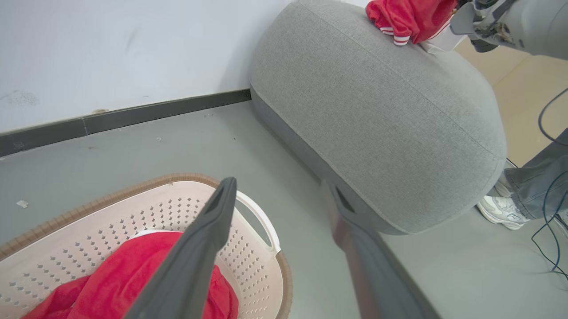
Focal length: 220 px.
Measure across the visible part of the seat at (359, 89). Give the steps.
Actual span ~ 52.9 cm
Edge pixels: (277, 16), (480, 197)
Span in the image = sqrt((480 - 277)**2 + (197 - 16)**2) = 272 px
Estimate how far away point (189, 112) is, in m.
0.587
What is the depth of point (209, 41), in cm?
46.9
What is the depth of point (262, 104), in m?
0.583
